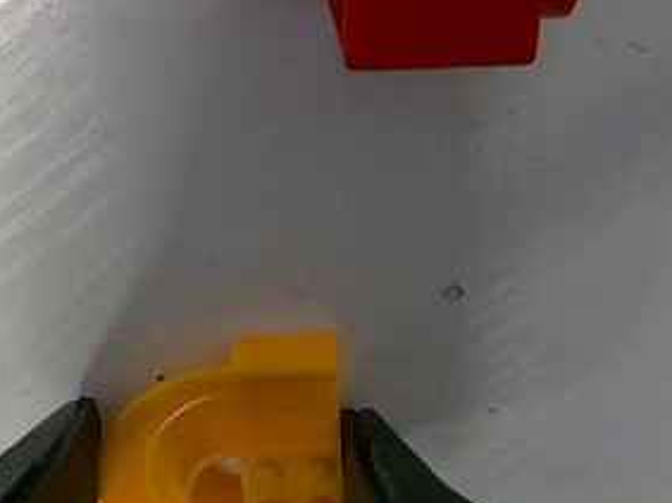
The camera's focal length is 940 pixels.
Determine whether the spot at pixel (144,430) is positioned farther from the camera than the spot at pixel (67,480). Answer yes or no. Yes.
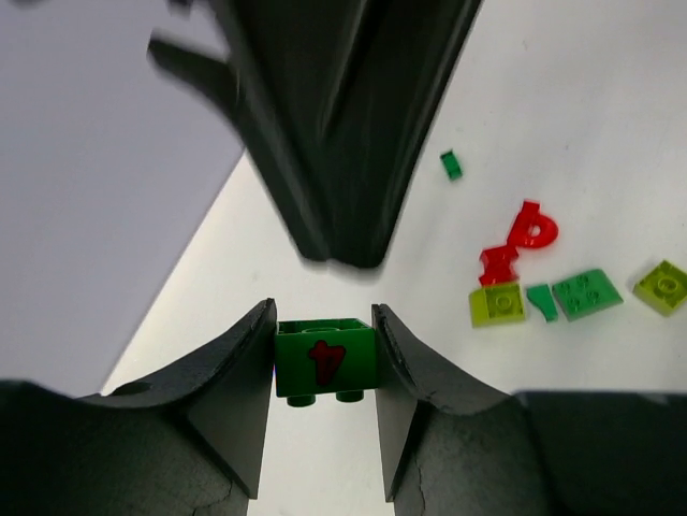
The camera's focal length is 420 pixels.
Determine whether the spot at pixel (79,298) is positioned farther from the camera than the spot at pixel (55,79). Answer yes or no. Yes.
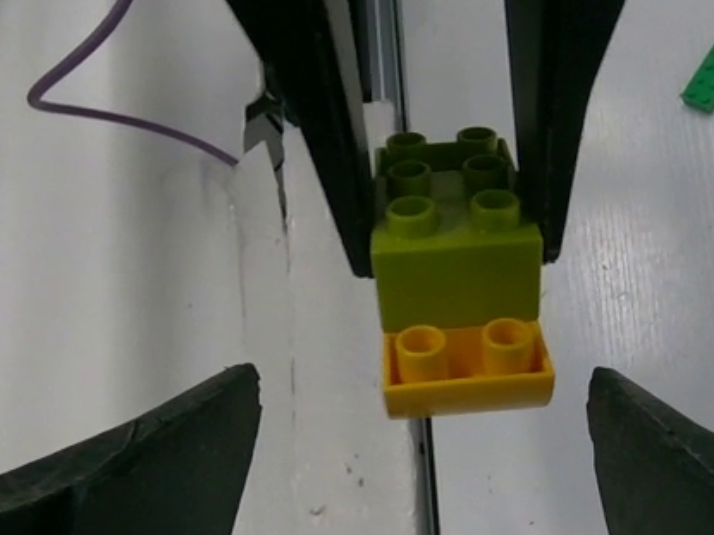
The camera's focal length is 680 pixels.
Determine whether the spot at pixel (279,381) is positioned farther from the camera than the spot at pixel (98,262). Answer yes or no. No.
